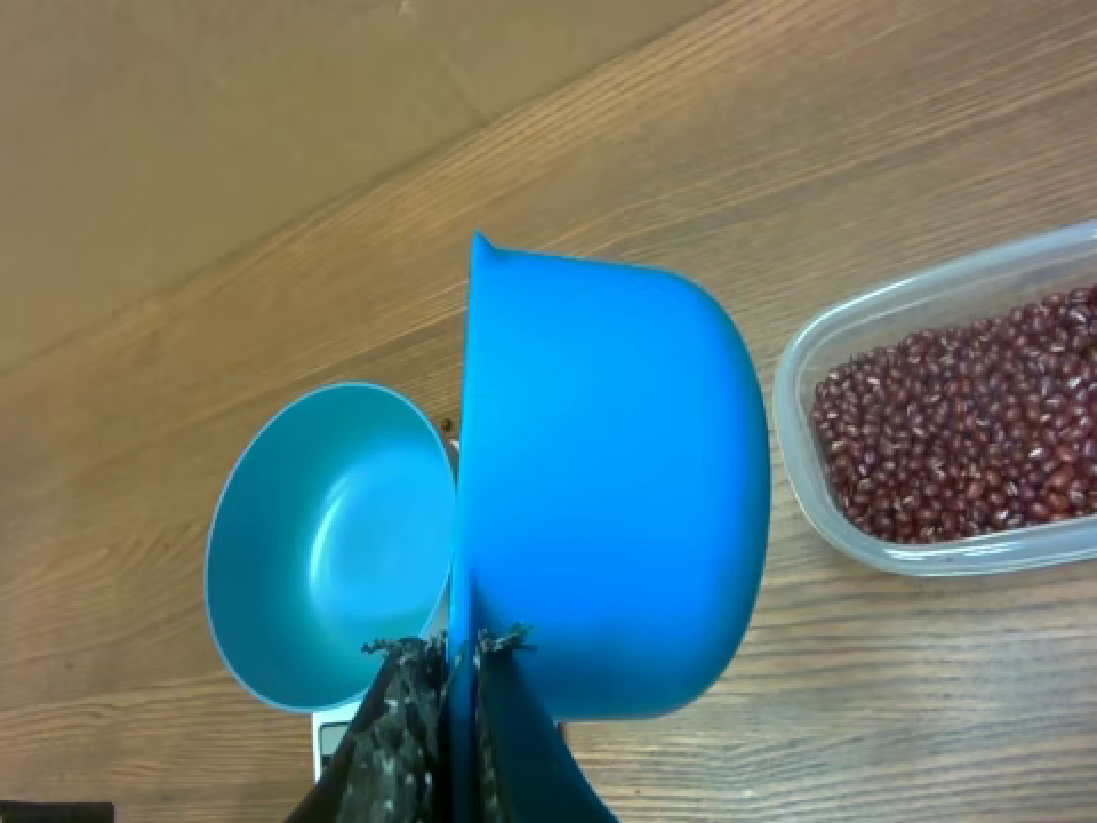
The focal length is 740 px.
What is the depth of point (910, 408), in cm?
30.8
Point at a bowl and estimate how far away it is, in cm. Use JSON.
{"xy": [327, 561], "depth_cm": 44.9}
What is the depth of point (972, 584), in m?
0.315
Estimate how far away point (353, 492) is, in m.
0.452
